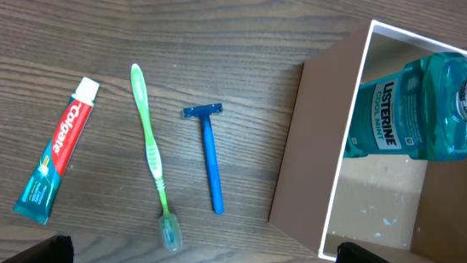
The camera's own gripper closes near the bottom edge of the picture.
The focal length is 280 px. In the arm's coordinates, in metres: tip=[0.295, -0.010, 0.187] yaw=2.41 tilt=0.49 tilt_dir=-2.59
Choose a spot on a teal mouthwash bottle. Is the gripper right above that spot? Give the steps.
Teal mouthwash bottle: pixel (412, 119)
Where the gripper would land: (173, 189)
Gap right in the image ≈ 0.161 m
Gap up in the image ≈ 0.060 m
Image right, in the arm's axes = (cos(yaw), sin(yaw)) = (cos(2.41), sin(2.41)) = (-0.744, 0.668)
Image up, in the arm's axes = (-sin(yaw), cos(yaw)) = (-0.668, -0.744)
Move = gap right × image right + gap up × image up = 0.161 × (-0.744, 0.668) + 0.060 × (-0.668, -0.744) = (-0.160, 0.063) m
New position = tip + move = (0.295, -0.010) + (-0.160, 0.063) = (0.135, 0.053) m
Distance to move = √((-0.160)² + 0.063²) = 0.172 m
Lined up (within 0.02 m)? 0.172 ≥ 0.02, so no
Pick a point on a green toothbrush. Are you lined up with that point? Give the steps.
Green toothbrush: pixel (170, 230)
Where the gripper would land: (173, 189)
Gap right in the image ≈ -0.003 m
Gap up in the image ≈ -0.037 m
Image right, in the arm's axes = (cos(yaw), sin(yaw)) = (cos(2.41), sin(2.41)) = (-0.744, 0.668)
Image up, in the arm's axes = (-sin(yaw), cos(yaw)) = (-0.668, -0.744)
Move = gap right × image right + gap up × image up = -0.003 × (-0.744, 0.668) + (-0.037) × (-0.668, -0.744) = (0.027, 0.026) m
New position = tip + move = (0.295, -0.010) + (0.027, 0.026) = (0.322, 0.016) m
Distance to move = √(0.027² + 0.026²) = 0.037 m
Lined up (within 0.02 m)? 0.037 ≥ 0.02, so no
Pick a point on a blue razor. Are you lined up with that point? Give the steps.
Blue razor: pixel (203, 111)
Where the gripper would land: (173, 189)
Gap right in the image ≈ 0.029 m
Gap up in the image ≈ 0.080 m
Image right, in the arm's axes = (cos(yaw), sin(yaw)) = (cos(2.41), sin(2.41)) = (-0.744, 0.668)
Image up, in the arm's axes = (-sin(yaw), cos(yaw)) = (-0.668, -0.744)
Move = gap right × image right + gap up × image up = 0.029 × (-0.744, 0.668) + 0.080 × (-0.668, -0.744) = (-0.075, -0.040) m
New position = tip + move = (0.295, -0.010) + (-0.075, -0.040) = (0.220, -0.050) m
Distance to move = √((-0.075)² + (-0.040)²) = 0.085 m
Lined up (within 0.02 m)? 0.085 ≥ 0.02, so no
